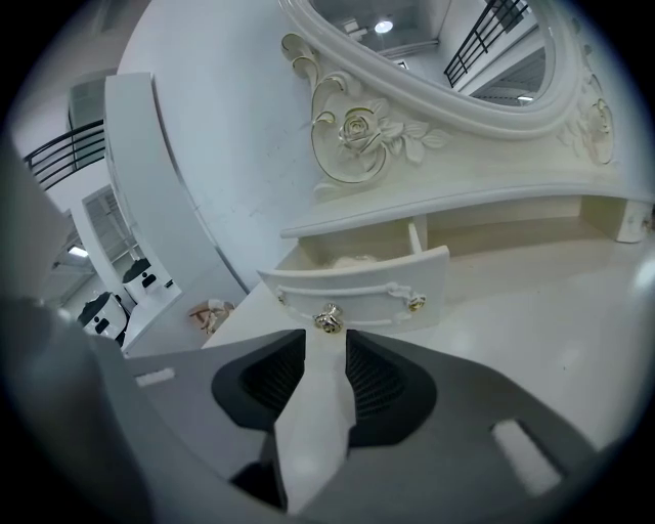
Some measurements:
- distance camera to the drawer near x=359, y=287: 11 centimetres
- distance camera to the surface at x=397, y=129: 19 centimetres
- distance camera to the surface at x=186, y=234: 56 centimetres
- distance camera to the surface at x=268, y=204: 44 centimetres
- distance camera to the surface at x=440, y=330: 12 centimetres
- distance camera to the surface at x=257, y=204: 45 centimetres
